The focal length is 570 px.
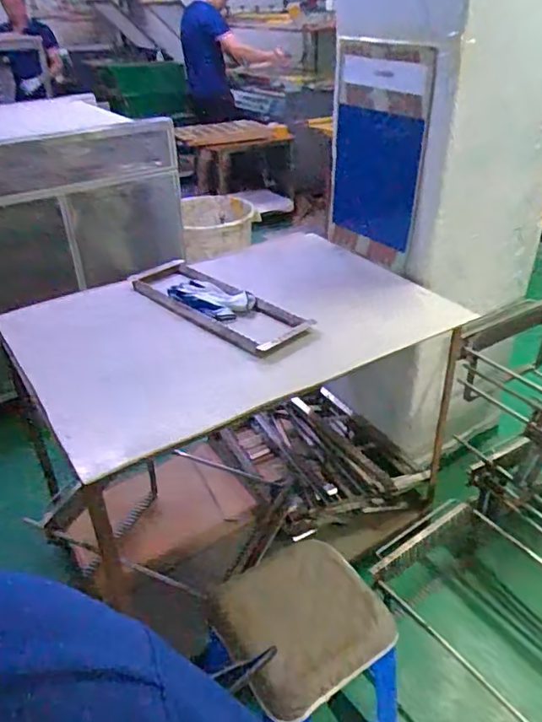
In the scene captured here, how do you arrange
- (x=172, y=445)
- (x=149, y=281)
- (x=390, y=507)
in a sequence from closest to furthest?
(x=172, y=445) < (x=149, y=281) < (x=390, y=507)

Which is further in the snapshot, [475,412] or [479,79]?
[475,412]

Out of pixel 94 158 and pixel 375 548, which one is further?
pixel 94 158

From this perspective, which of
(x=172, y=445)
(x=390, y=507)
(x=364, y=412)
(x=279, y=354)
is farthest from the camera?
(x=364, y=412)

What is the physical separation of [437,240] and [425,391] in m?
0.489

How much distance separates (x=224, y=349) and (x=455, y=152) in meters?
0.767

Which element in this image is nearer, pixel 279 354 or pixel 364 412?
pixel 279 354

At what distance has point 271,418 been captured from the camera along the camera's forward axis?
2083 mm

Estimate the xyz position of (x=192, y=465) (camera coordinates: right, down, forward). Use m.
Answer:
(-0.263, 0.351, 1.910)

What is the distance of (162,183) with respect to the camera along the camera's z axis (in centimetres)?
243.9

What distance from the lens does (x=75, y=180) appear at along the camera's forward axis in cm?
228.1

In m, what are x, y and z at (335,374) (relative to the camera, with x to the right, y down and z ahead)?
(0.141, 0.030, 1.238)

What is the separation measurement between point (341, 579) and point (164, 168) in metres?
1.777

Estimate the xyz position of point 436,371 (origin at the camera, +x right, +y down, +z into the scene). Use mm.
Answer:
(521, 33, 1783)

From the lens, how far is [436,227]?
161.5 centimetres

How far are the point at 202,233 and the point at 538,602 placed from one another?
2.047 m

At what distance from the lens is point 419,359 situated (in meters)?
1.767

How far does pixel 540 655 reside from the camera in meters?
1.658

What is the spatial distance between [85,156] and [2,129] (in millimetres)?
410

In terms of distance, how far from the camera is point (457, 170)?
1.485 meters

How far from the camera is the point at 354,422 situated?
2054 mm

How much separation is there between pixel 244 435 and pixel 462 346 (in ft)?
2.736

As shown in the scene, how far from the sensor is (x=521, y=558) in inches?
66.24
